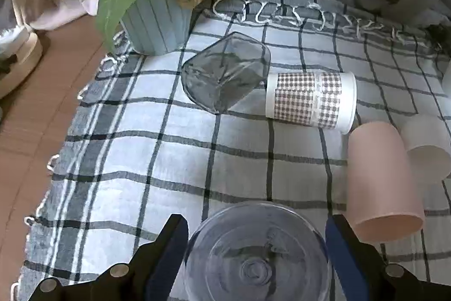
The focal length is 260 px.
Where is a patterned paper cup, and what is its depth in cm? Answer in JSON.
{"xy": [317, 99], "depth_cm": 25.9}
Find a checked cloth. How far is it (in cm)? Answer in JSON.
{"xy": [141, 155], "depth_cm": 25.9}
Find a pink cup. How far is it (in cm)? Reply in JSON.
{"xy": [384, 204], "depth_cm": 18.6}
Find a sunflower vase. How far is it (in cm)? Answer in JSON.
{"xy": [155, 23], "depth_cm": 30.2}
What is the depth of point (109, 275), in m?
0.07
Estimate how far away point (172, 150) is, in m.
0.27
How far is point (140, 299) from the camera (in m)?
0.06
